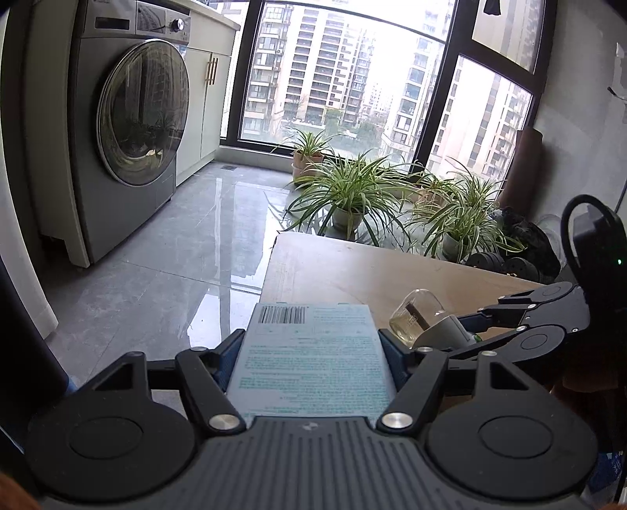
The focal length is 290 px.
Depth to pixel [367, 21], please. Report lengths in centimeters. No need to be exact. 125 centimeters
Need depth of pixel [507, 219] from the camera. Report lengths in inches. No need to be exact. 51 inches
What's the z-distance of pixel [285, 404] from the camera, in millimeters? 91 millimeters
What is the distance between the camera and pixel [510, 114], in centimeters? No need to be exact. 144 centimeters
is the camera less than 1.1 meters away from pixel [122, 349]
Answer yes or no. yes
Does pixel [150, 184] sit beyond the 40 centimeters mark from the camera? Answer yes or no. yes
